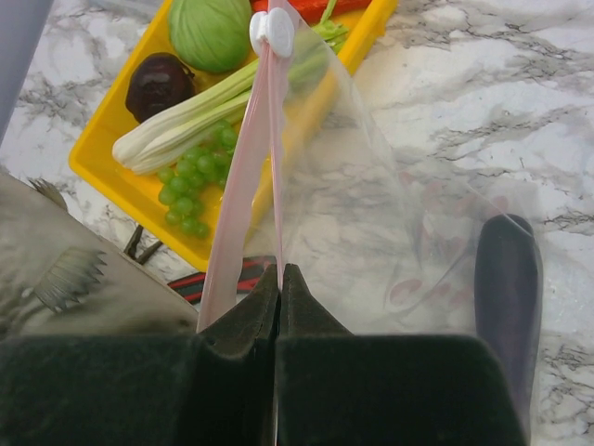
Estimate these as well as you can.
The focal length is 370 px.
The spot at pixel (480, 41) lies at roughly 37cm from the camera.
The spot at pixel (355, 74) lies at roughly 41cm from the camera.
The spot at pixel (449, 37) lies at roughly 38cm from the camera.
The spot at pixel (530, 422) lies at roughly 30cm from the camera.
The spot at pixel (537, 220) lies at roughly 33cm from the camera.
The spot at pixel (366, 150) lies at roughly 39cm from the camera.
